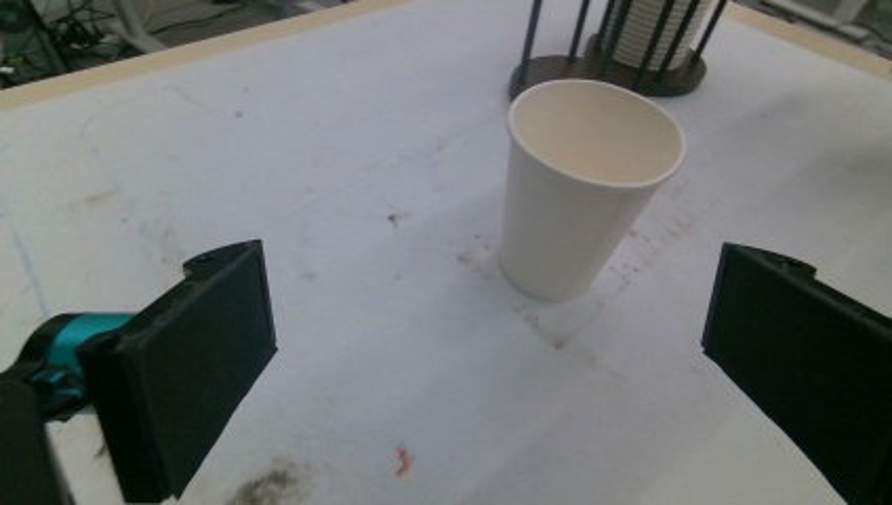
Taking its longest dimension, the cup at (585, 188) measures about 4.1 in.
Width-wise, the cup at (585, 188) comes in at 2.4 in.
As far as I can tell, the cup at (585, 188) is 6.7 in from the camera.
